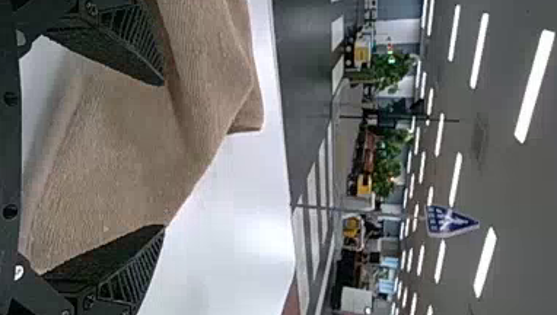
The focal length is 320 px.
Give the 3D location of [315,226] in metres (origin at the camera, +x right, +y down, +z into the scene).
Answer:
(0.661, 1.227, 5.588)

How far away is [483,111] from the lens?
5255 millimetres

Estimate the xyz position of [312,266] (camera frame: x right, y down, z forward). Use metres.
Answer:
(0.610, 1.924, 5.584)

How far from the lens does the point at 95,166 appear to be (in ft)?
0.796

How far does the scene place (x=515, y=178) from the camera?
3902 mm

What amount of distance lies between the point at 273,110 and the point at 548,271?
3876mm

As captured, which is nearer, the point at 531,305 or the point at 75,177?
the point at 75,177

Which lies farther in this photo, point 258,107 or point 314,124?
point 314,124

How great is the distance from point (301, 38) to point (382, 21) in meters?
10.207

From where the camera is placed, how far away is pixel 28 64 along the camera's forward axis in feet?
0.651

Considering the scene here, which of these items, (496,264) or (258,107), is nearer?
(258,107)

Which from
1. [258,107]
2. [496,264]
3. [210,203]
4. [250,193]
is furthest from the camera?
[496,264]

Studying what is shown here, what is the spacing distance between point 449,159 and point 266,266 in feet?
25.398

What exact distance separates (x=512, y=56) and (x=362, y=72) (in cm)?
467.1

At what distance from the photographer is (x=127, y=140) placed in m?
0.264

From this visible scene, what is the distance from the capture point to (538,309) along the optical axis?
128.49 inches

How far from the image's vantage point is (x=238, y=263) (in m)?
0.535

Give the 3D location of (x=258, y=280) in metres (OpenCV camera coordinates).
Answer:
(-0.039, 0.247, 0.633)

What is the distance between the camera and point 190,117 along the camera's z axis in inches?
11.19

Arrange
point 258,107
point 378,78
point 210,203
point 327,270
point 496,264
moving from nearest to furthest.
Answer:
point 258,107 → point 210,203 → point 496,264 → point 327,270 → point 378,78

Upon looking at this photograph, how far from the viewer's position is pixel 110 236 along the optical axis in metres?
0.259

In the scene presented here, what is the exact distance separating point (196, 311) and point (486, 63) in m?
6.287

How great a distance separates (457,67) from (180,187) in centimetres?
820.2
